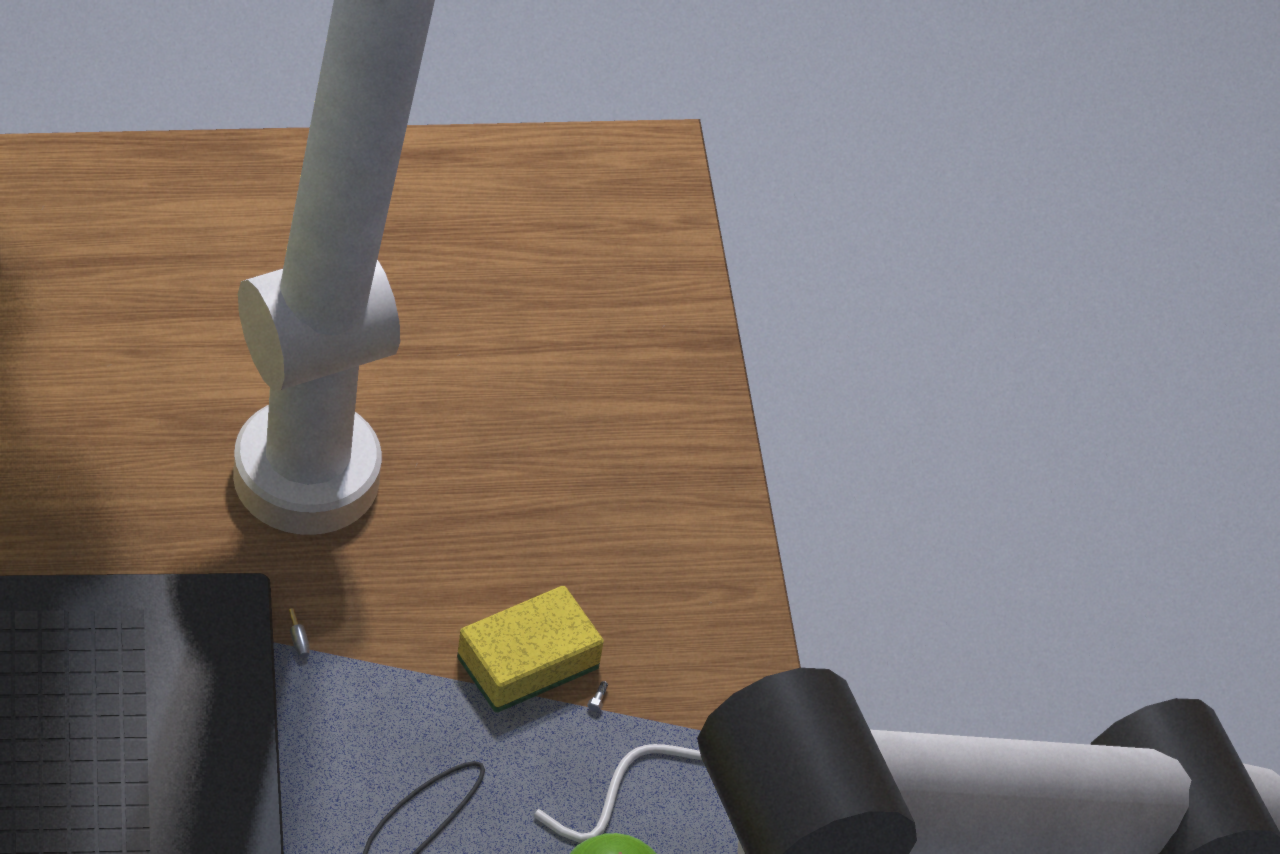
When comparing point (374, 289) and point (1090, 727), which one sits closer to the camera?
point (374, 289)

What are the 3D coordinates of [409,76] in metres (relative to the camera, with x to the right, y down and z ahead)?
(-0.149, -0.226, 2.804)

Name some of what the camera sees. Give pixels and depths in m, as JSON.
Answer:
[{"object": "sponge", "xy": [530, 648], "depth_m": 3.119}, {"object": "bolt", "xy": [598, 697], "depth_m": 3.132}]

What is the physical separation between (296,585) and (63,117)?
3.934 ft

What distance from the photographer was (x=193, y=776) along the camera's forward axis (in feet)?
9.99

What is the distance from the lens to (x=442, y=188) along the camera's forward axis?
11.265 ft

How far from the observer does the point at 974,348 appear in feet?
13.76

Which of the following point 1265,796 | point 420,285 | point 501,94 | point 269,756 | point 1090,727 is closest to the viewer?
point 1265,796

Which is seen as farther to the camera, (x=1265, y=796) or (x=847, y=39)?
(x=847, y=39)

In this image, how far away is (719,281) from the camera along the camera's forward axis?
340.4 cm

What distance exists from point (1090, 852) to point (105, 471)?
0.89 m

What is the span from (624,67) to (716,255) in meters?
0.99

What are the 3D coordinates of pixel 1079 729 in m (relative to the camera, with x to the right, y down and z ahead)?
(0.397, 0.273, 3.923)

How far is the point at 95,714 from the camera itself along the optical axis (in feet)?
10.07

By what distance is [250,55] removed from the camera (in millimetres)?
4333

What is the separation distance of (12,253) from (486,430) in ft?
1.30

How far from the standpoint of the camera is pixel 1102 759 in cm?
270.6

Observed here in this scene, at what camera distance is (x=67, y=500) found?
3.20 m
